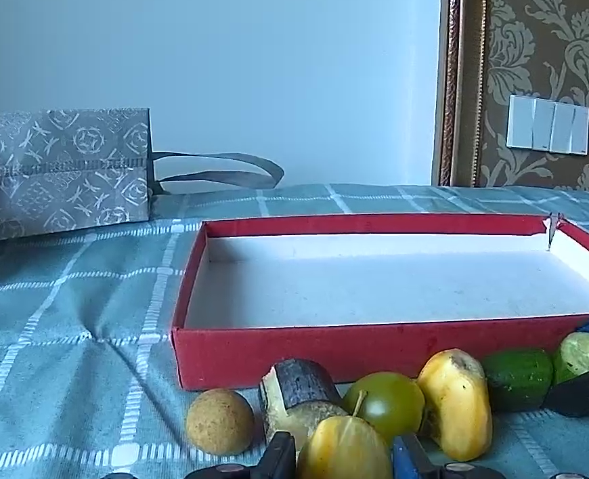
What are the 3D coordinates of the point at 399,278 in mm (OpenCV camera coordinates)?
(77, 28, 368)

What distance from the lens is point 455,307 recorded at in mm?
325

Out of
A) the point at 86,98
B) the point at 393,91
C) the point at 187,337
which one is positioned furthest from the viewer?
the point at 393,91

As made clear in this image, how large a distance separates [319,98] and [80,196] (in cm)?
44.1

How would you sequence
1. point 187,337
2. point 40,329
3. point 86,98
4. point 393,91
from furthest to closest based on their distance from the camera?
point 393,91, point 86,98, point 40,329, point 187,337

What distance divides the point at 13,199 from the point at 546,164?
800 mm

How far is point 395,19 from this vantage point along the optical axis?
772 millimetres

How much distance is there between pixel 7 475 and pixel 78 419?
48mm

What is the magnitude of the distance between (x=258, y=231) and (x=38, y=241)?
24.2cm

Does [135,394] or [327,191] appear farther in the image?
[327,191]

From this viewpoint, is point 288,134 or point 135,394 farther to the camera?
point 288,134

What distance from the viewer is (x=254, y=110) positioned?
786 millimetres

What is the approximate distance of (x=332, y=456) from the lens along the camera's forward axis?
5.22 inches

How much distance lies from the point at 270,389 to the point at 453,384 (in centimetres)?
7.5

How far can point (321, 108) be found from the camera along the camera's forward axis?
0.800m

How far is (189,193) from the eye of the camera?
640mm

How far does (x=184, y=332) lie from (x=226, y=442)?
0.198 feet

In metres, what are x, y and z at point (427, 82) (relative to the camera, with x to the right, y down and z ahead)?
(0.204, -0.254, 0.762)

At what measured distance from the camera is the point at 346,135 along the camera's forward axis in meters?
0.819

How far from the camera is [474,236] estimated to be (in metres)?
0.424

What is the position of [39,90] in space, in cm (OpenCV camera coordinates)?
(-40.8, -25.1, 71.7)

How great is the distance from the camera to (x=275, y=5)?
0.742 metres

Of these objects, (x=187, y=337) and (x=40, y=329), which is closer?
(x=187, y=337)
